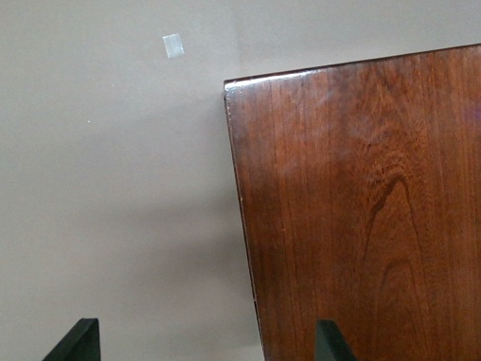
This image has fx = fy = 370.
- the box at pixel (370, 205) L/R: right
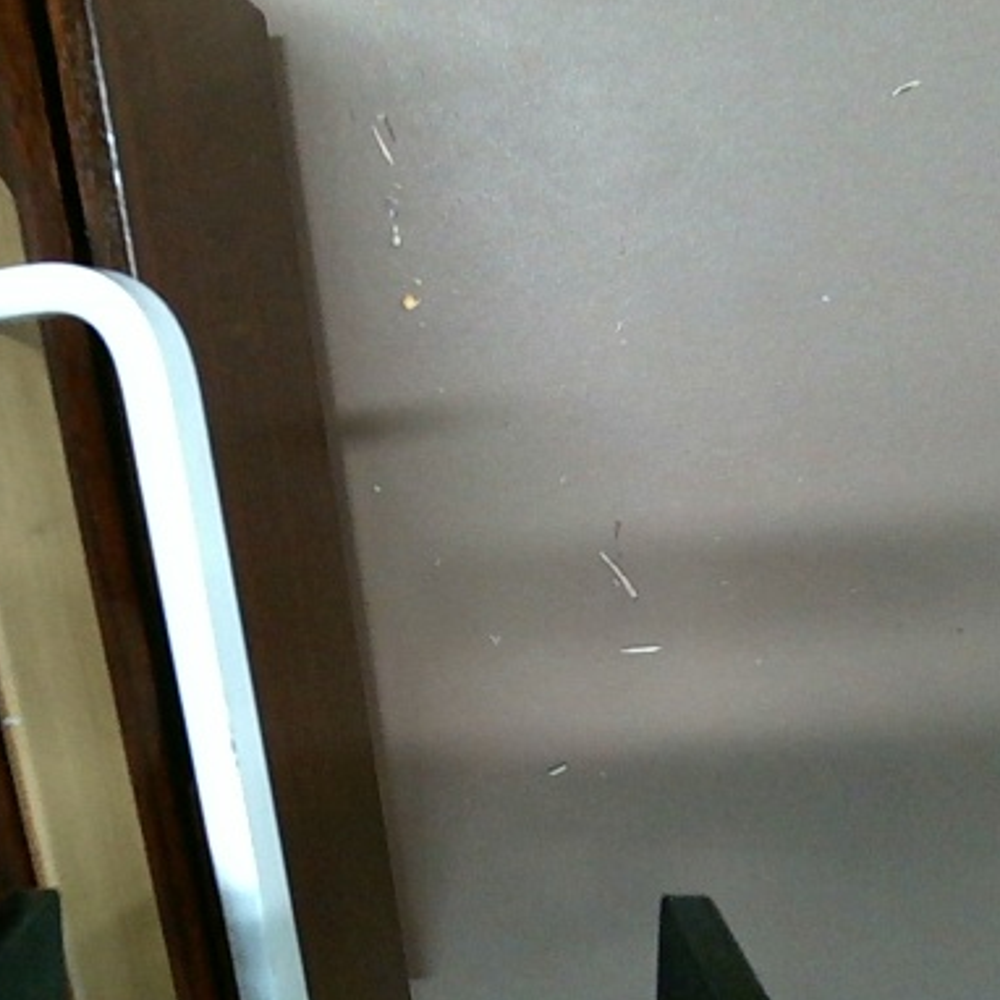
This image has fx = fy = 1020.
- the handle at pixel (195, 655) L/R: left
